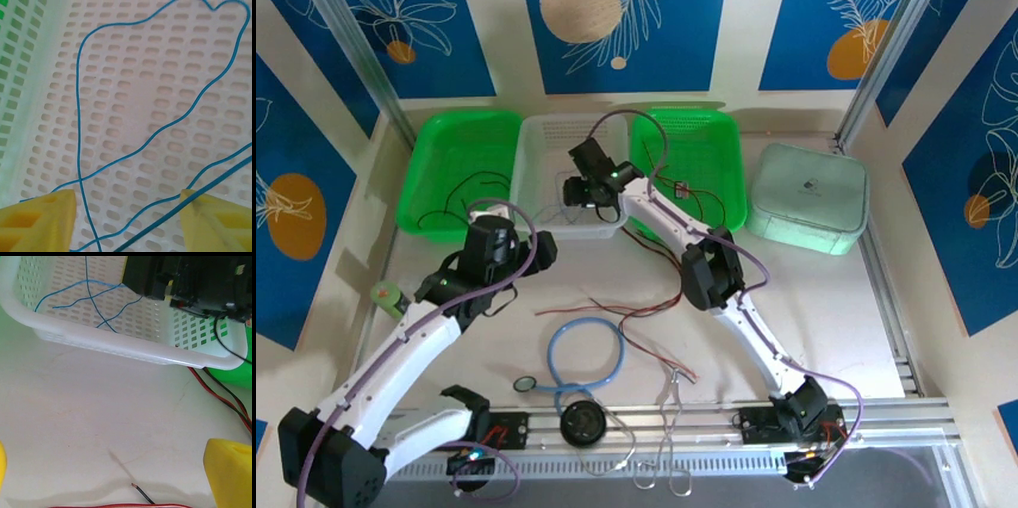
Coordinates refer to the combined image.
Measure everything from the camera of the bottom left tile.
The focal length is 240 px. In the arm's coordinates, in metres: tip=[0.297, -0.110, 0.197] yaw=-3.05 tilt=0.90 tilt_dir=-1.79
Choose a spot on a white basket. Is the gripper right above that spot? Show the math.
White basket: pixel (88, 344)
Where the gripper would land: (44, 458)
Error right in the image ≈ 0.017 m
Error up in the image ≈ 0.090 m
Image right, in the arm's axes = (cos(yaw), sin(yaw)) = (cos(-3.05), sin(-3.05)) = (-0.996, -0.091)
Image up, in the arm's axes = (-sin(yaw), cos(yaw)) = (0.091, -0.996)
Move = error right · image right + error up · image up = 0.017 · (-0.996, -0.091) + 0.090 · (0.091, -0.996) = (-0.009, -0.091) m
Goal = tip + move = (0.297, -0.110) + (-0.009, -0.091) = (0.288, -0.201) m
Distance to move = √((-0.009)² + (-0.091)²) = 0.091 m
Lined up (within 0.02 m)? 0.091 ≥ 0.02, so no
